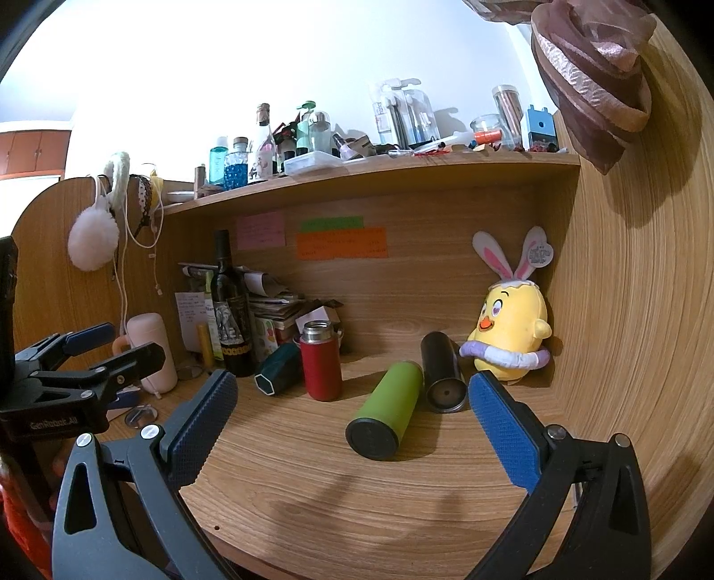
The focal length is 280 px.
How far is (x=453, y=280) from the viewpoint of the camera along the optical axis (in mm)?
545

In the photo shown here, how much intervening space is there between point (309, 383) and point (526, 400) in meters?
0.363

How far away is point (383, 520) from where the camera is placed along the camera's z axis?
202mm

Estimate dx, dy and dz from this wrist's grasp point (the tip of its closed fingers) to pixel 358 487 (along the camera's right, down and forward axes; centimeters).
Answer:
(0.6, 17.5, 12.1)

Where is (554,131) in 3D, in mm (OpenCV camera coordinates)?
(313, -254, 279)

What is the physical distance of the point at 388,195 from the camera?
21.38 inches

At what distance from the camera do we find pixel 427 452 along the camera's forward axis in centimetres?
29.6

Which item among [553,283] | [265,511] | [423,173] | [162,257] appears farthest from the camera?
[162,257]

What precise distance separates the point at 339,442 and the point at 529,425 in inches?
12.47

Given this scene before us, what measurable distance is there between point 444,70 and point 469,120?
0.473ft

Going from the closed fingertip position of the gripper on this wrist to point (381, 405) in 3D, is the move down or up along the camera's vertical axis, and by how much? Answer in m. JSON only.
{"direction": "down", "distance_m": 0.098}

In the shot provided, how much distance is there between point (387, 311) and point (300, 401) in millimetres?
275

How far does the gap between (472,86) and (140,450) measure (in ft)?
2.369

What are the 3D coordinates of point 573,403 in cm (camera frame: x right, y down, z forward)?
(31.6, 15.3, 27.4)

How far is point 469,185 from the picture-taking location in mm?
452

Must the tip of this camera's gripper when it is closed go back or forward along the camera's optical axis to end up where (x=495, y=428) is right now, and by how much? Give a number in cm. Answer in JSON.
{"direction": "back", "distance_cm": 4.7}

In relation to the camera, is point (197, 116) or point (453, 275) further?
point (197, 116)

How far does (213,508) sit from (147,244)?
20.70 inches

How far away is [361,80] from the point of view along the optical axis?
506mm

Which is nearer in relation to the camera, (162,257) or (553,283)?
(553,283)

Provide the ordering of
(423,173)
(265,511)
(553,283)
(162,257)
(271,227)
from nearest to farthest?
1. (265,511)
2. (423,173)
3. (553,283)
4. (162,257)
5. (271,227)

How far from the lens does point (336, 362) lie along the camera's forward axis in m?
0.433

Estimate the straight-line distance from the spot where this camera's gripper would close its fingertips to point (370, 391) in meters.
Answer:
0.358

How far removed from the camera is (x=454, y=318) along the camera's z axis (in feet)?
1.840

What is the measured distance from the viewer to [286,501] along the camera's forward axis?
0.229 metres

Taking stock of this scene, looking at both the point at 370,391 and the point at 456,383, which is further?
the point at 370,391

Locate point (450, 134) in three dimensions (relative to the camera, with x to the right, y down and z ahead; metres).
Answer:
(0.212, -0.346, 0.488)
